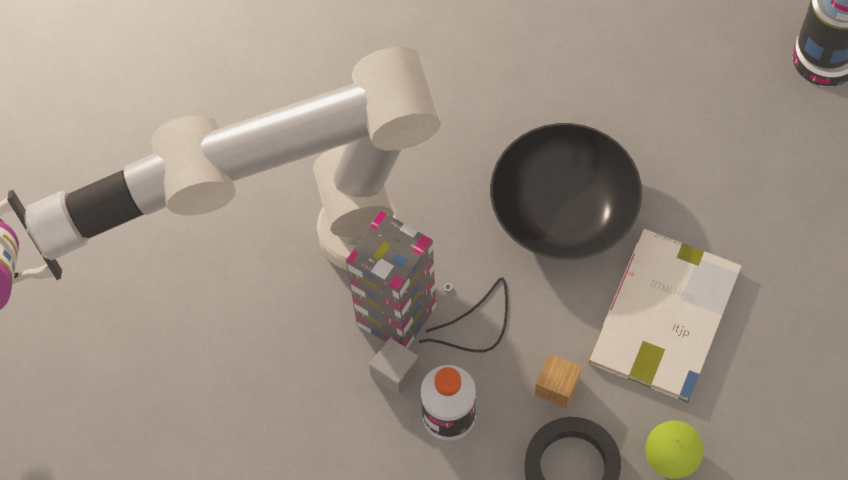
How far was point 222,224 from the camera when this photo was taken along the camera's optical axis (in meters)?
2.159

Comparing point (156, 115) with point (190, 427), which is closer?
point (190, 427)

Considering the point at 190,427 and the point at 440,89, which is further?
the point at 440,89

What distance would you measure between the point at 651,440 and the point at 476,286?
294mm

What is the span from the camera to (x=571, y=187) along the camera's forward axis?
216.3 centimetres

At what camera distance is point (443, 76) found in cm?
223.6

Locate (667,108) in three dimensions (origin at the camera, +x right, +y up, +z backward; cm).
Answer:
(31.1, 16.8, -220.9)

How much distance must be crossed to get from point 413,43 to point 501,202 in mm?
271

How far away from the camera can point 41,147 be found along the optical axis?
220.9 cm

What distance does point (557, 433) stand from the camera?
6.607 ft

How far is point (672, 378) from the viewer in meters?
2.047

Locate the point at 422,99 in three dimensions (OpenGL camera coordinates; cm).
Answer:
(-0.2, 14.8, -182.1)

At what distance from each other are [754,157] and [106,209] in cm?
81.8

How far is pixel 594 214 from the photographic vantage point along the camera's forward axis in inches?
84.55

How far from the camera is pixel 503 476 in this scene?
2019 millimetres

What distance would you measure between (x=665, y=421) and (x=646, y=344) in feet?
0.310
